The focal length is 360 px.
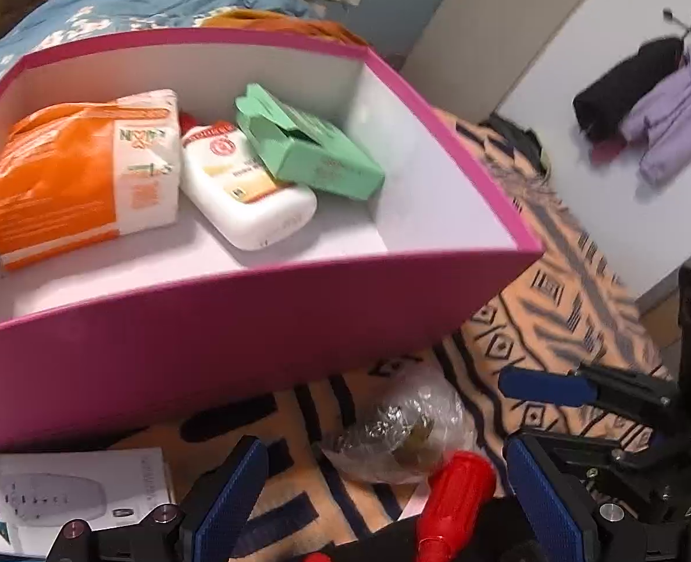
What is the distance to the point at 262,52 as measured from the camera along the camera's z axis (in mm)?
238

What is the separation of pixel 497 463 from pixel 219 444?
0.171 metres

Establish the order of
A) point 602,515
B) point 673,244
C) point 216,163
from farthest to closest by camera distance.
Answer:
point 673,244
point 216,163
point 602,515

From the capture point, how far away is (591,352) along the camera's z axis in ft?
1.021

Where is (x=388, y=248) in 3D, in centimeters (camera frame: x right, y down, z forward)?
(3.3, -2.5, 27.5)

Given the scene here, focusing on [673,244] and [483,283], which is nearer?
[483,283]

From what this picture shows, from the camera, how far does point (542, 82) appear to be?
1338mm

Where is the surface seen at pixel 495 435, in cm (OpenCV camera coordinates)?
(10.0, 10.2, 20.9)

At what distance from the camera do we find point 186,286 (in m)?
0.084

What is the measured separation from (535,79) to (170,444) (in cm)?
188.9

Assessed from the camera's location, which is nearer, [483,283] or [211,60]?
[483,283]

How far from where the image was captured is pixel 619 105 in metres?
0.920

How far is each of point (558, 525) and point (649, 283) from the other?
1.490 meters

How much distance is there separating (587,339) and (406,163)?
0.883 feet

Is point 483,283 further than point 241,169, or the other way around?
point 241,169

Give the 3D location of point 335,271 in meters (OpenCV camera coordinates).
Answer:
(-0.003, -0.003, 0.109)

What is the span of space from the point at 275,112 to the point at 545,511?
0.248 meters

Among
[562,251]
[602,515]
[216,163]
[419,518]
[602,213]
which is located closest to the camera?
[602,515]

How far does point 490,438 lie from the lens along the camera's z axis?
0.676ft

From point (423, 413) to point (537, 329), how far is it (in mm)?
202

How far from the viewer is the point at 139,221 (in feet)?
0.626

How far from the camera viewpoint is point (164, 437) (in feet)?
0.476

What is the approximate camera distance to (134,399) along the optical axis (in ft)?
0.389
